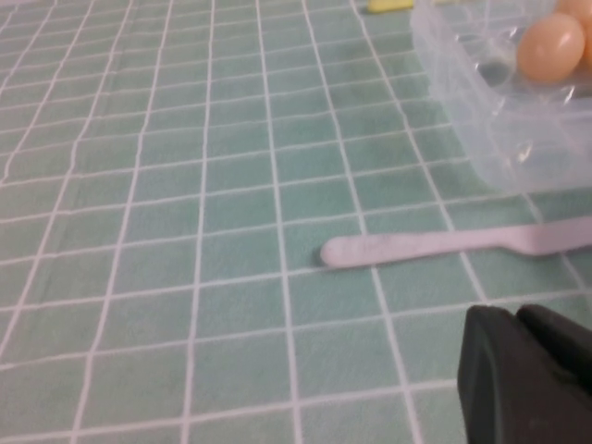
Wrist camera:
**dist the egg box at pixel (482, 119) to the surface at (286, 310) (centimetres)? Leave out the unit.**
15.2

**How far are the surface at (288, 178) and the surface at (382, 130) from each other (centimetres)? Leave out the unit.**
8.2

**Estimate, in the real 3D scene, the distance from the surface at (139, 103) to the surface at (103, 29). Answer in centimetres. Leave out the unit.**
17.6

